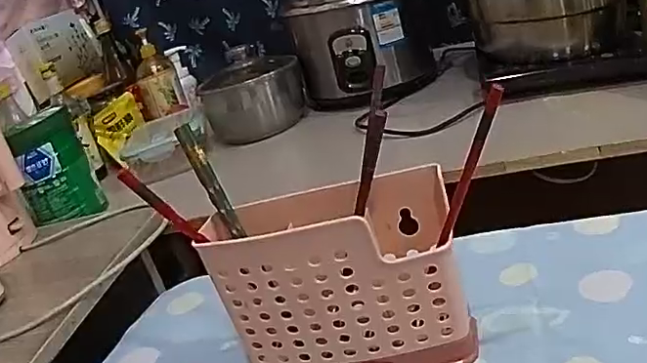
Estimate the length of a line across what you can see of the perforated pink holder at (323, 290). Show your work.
Physical size ≈ 17.8 cm
Opposite edges: (229, 313), (455, 263)
Apparent size = √((455 − 229)² + (313 − 263)²) = 231 px
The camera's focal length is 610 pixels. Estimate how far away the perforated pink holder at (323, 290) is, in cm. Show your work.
Depth = focal length × physical size ÷ apparent size = 610 × 17.8 ÷ 231 = 47.0 cm
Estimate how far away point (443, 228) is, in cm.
41.9
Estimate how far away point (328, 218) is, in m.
0.473
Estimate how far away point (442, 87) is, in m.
1.018
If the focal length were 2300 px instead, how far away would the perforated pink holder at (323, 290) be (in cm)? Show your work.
Depth = focal length × physical size ÷ apparent size = 2300 × 17.8 ÷ 231 = 177.2 cm
